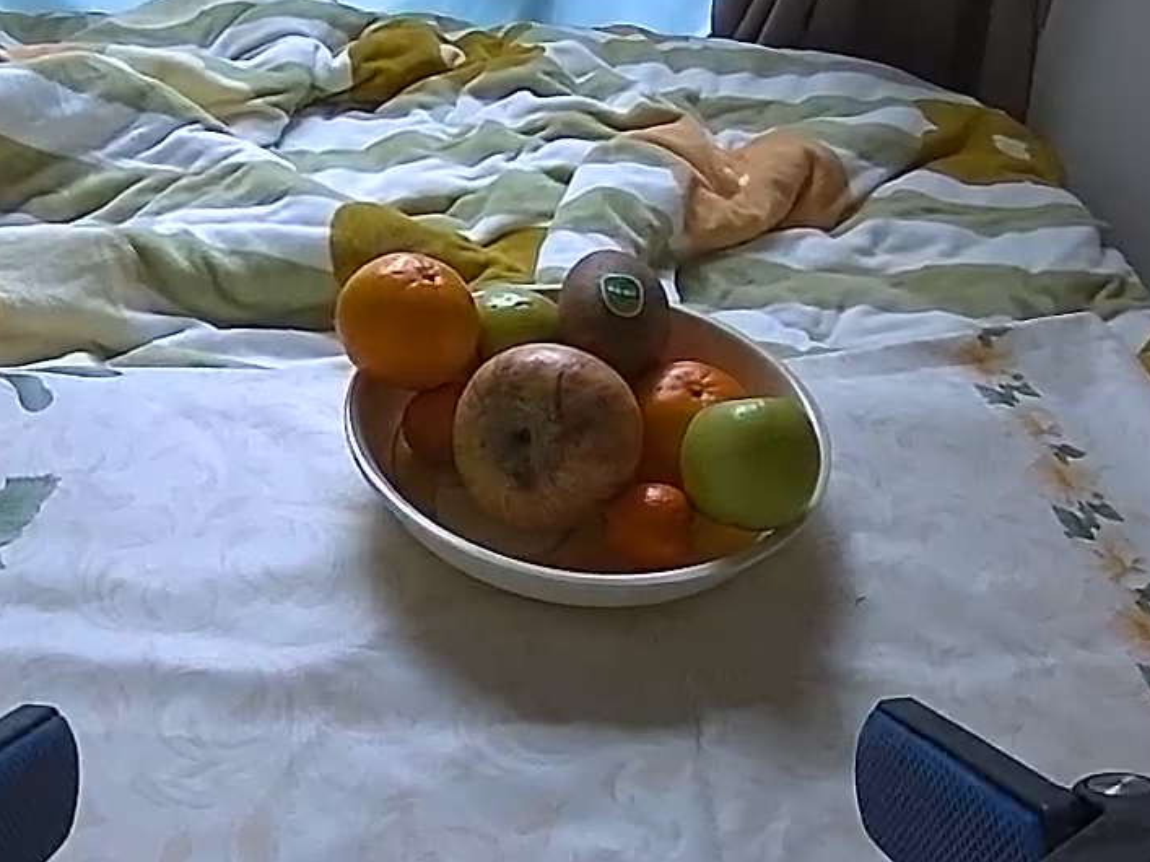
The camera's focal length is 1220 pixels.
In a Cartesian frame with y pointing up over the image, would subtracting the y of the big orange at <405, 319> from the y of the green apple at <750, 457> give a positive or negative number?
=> negative
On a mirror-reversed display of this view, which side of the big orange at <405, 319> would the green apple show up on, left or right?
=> left
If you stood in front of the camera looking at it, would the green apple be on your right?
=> no
